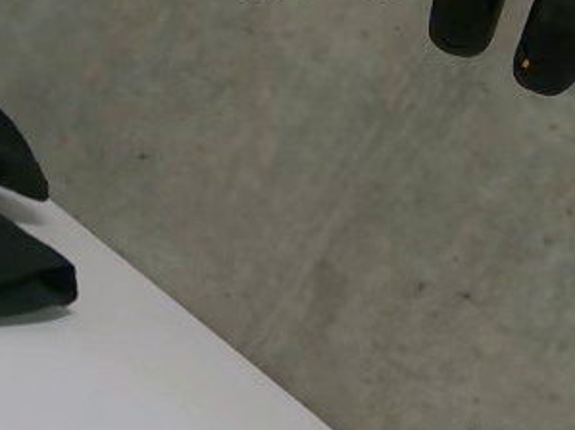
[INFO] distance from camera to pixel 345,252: 0.689 m
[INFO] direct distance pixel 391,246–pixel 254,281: 0.135 m
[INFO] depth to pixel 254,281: 0.721 m
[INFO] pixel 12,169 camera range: 0.637 m
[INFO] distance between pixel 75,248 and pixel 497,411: 0.411 m
